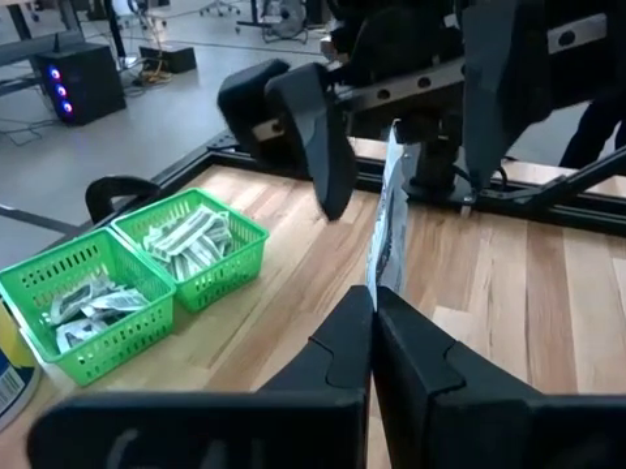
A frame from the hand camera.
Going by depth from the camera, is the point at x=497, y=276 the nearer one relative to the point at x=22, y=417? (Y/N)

N

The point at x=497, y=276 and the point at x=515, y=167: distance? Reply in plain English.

From the point at x=497, y=276 to the point at x=515, y=167 it is 25.8 centimetres.

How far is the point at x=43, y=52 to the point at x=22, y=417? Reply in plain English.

The real-world distance between the point at x=43, y=52 and the point at x=22, y=417 is approximately 354.7 centimetres.

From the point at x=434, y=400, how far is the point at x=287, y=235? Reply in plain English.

Straight-line distance, the point at x=434, y=400 to the point at x=287, y=235: 49.3 centimetres.

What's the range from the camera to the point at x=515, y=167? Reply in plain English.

The depth of the point at x=515, y=167 is 64.2 centimetres.

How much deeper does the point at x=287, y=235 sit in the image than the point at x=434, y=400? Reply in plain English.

In this image, the point at x=287, y=235 is behind the point at x=434, y=400 by roughly 49.0 centimetres.

